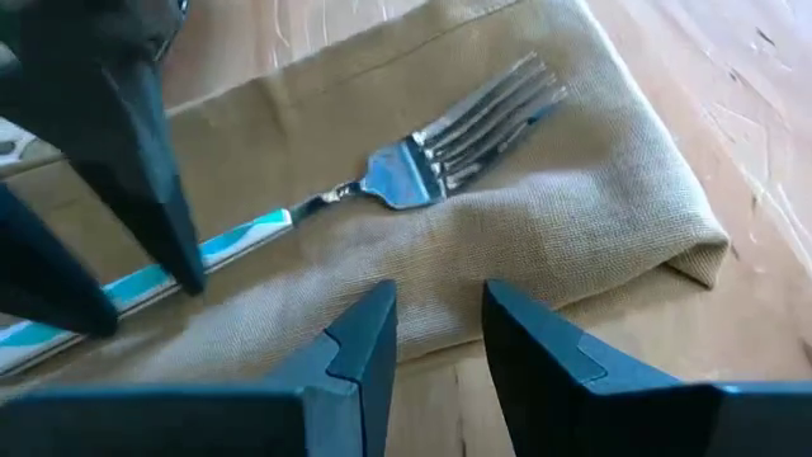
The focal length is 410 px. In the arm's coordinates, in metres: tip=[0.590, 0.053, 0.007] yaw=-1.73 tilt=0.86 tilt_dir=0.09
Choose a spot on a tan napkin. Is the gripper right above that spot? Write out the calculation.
Tan napkin: pixel (546, 241)
Where the gripper would land: (450, 307)
Gap right in the image ~ 0.028 m
Gap up in the image ~ 0.015 m
Image right, in the arm's axes = (cos(yaw), sin(yaw)) = (cos(-1.73), sin(-1.73)) = (-0.159, -0.987)
Image up, in the arm's axes = (-sin(yaw), cos(yaw)) = (0.987, -0.159)
Move = gap right * image right + gap up * image up = 0.028 * (-0.159, -0.987) + 0.015 * (0.987, -0.159) = (0.010, -0.030) m
Goal = tip + move = (0.590, 0.053) + (0.010, -0.030) = (0.600, 0.023) m
Distance to move = sqrt(0.010**2 + (-0.030)**2) = 0.032 m
Lined up (within 0.02 m)? 0.032 >= 0.02, so no
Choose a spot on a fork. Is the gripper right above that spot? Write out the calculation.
Fork: pixel (425, 172)
Where the gripper would land: (450, 307)
Gap right in the image ~ -0.006 m
Gap up in the image ~ 0.046 m
Image right, in the arm's axes = (cos(yaw), sin(yaw)) = (cos(-1.73), sin(-1.73)) = (-0.159, -0.987)
Image up, in the arm's axes = (-sin(yaw), cos(yaw)) = (0.987, -0.159)
Move = gap right * image right + gap up * image up = -0.006 * (-0.159, -0.987) + 0.046 * (0.987, -0.159) = (0.046, -0.001) m
Goal = tip + move = (0.590, 0.053) + (0.046, -0.001) = (0.636, 0.052) m
Distance to move = sqrt(0.046**2 + (-0.001)**2) = 0.046 m
Lined up (within 0.02 m)? 0.046 >= 0.02, so no
